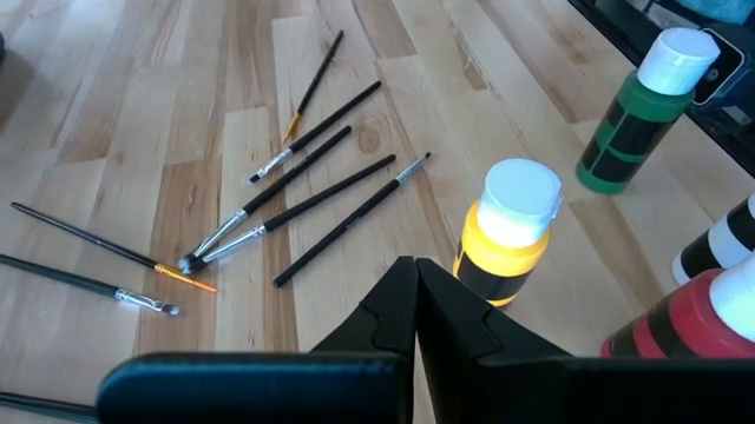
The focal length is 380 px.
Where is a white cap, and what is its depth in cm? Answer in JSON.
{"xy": [685, 51], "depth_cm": 18.0}
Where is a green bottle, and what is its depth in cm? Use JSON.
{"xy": [656, 92], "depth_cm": 19.6}
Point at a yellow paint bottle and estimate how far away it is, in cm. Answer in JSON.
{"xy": [507, 223], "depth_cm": 13.4}
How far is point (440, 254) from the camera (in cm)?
23.0
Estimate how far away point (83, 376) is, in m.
0.194
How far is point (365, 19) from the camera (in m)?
0.395
